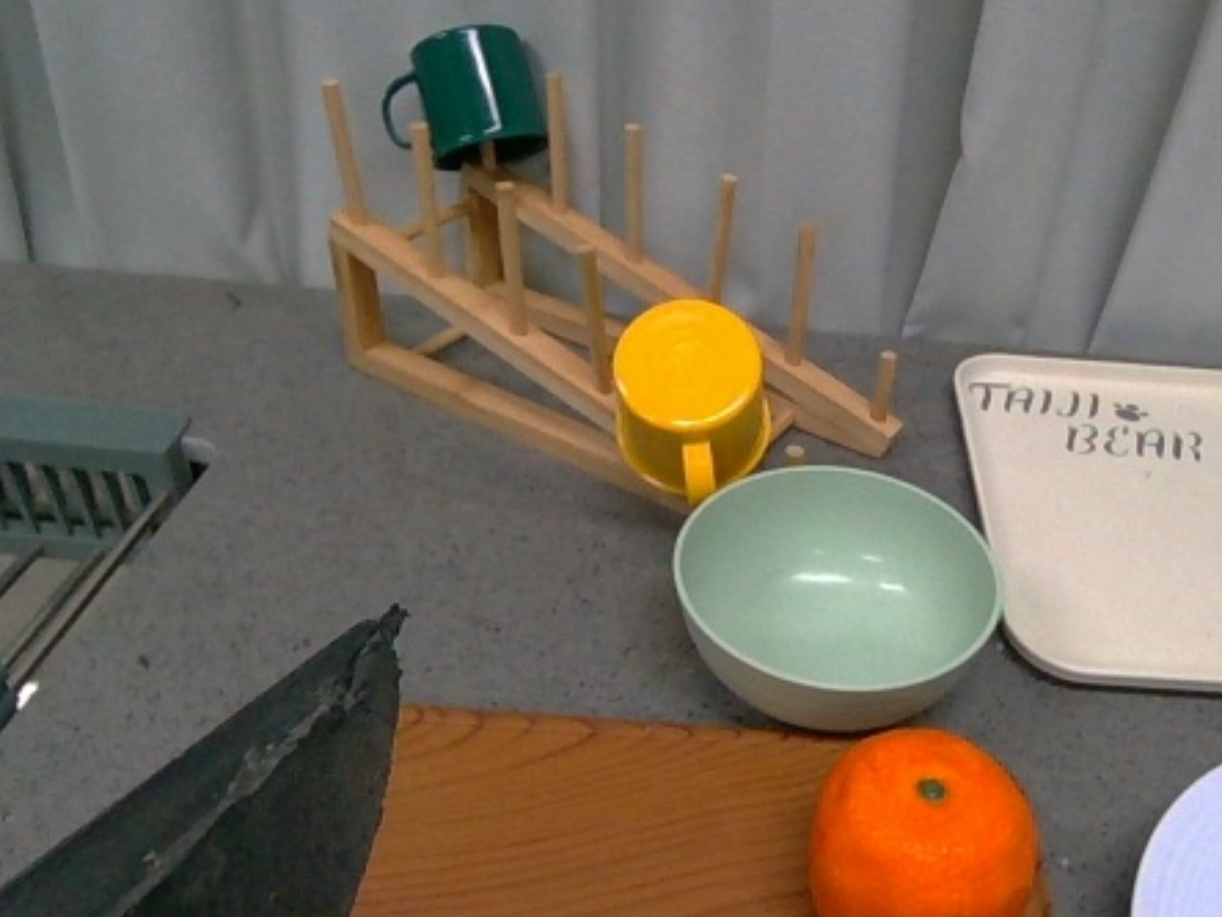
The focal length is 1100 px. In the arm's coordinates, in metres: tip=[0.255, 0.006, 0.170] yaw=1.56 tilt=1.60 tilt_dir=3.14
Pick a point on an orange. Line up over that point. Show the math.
Orange: pixel (923, 833)
Going straight down, the gripper lands: below the image
Error right in the image ≈ 0.049 m
Error up in the image ≈ 0.159 m
Image right, in the arm's axes = (cos(yaw), sin(yaw)) = (cos(1.56), sin(1.56)) = (0.011, 1.000)
Image up, in the arm's axes = (-sin(yaw), cos(yaw)) = (-1.000, 0.011)
Move = error right × image right + error up × image up = 0.049 × (0.011, 1.000) + 0.159 × (-1.000, 0.011) = (-0.158, 0.051) m
New position = tip + move = (0.255, 0.006) + (-0.158, 0.051) = (0.097, 0.057) m
Distance to move = √((-0.158)² + 0.051²) = 0.166 m
Lined up already (within 0.02 m)? 0.166 ≥ 0.02, so no
